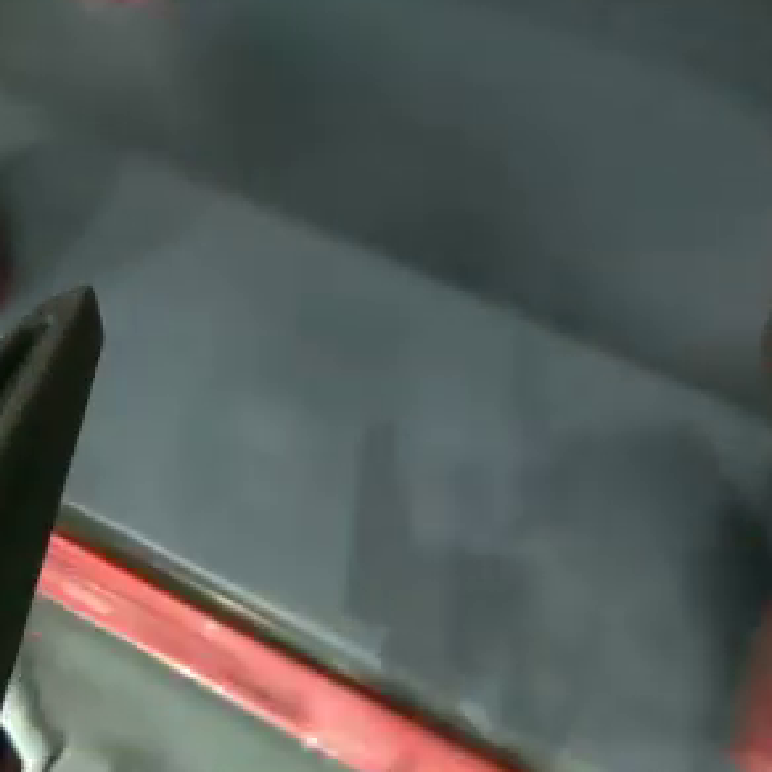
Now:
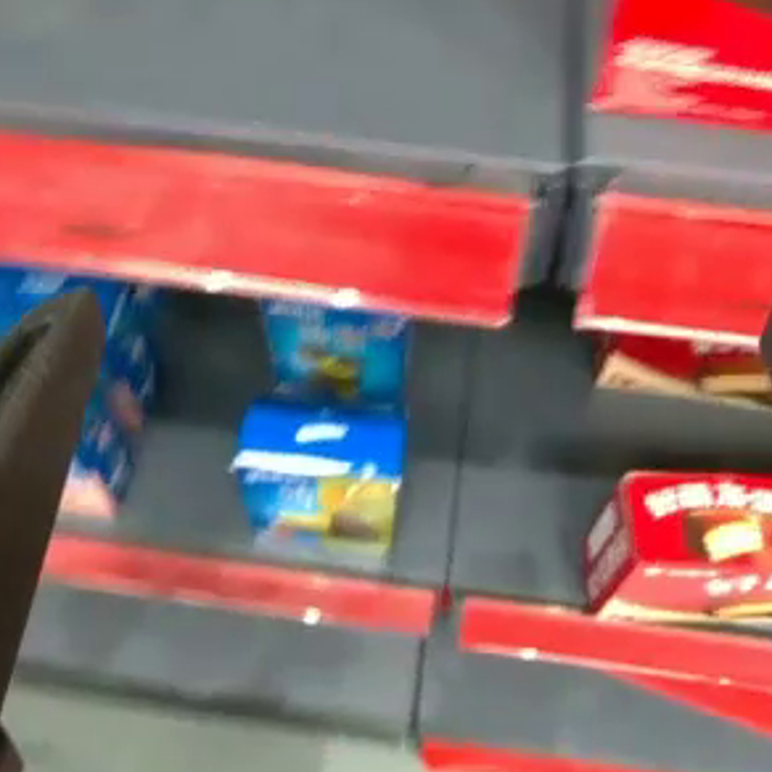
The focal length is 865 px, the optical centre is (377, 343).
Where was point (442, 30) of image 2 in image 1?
[611, 627]
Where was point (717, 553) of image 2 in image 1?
out of view
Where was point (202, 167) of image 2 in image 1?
[366, 712]
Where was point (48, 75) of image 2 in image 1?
[263, 567]
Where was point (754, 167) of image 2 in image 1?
out of view
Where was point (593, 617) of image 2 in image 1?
out of view
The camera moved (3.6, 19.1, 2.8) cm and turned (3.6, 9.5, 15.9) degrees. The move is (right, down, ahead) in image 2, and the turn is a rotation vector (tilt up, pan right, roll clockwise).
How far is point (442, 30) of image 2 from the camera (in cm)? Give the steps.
Match in image 1: (611, 627)
Lens distortion: small
With the camera's turn undone = (611, 627) rotated by (-3.6, -9.5, -15.9) degrees = (541, 621)
Shift in y = 621 - 30 = 591 px
Pixels from centre = 621 - 343 = 278 px
Depth = (focal length * move down - pixels from centre * move ahead) / shift = (865 * 19.1 - 278 * 2.8) / 591 = (16521.5 - 778.4) / 591 = 15743.1 / 591 = 26.6 cm
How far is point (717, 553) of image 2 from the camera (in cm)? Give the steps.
Match in image 1: out of view, so can't triangulate
Estimated depth: about 48.3 cm
